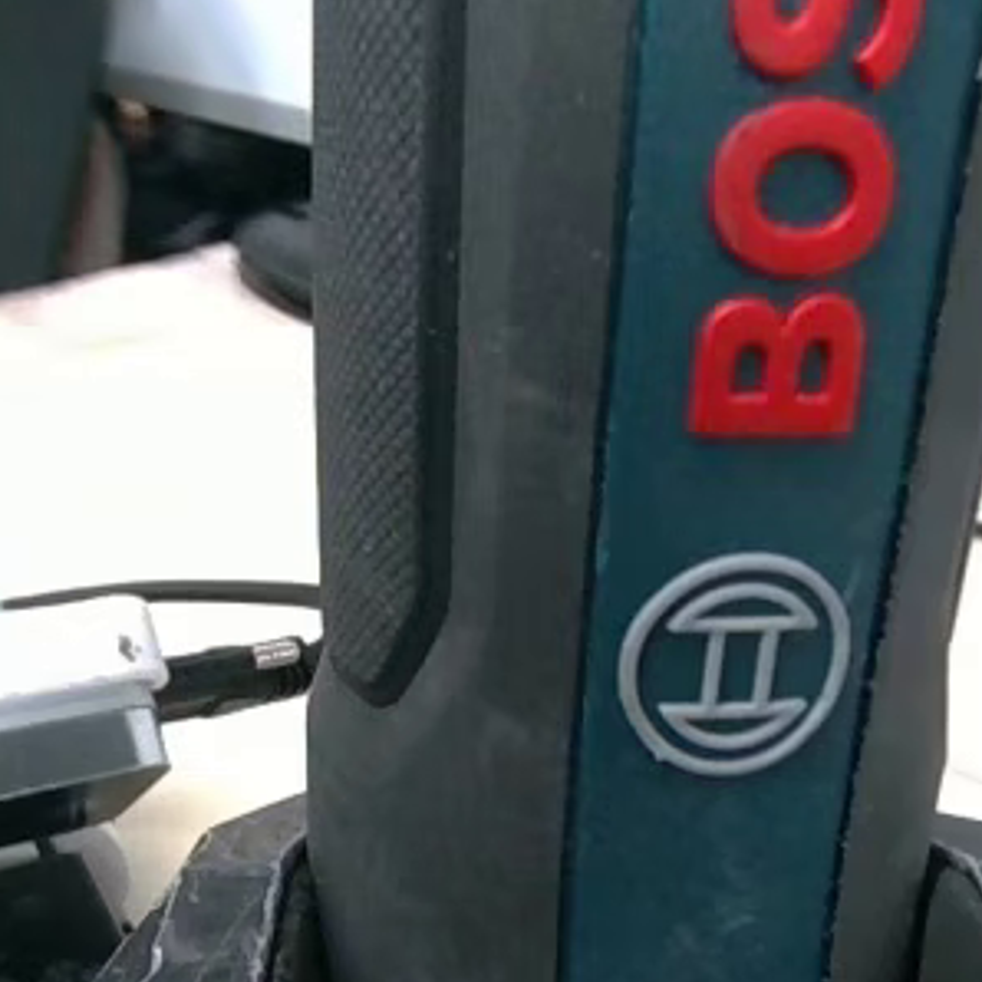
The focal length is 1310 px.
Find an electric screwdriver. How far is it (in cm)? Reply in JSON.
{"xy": [677, 176], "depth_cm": 5.7}
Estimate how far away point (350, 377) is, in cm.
6.5
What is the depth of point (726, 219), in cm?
5.8
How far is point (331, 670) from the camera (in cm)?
7.2
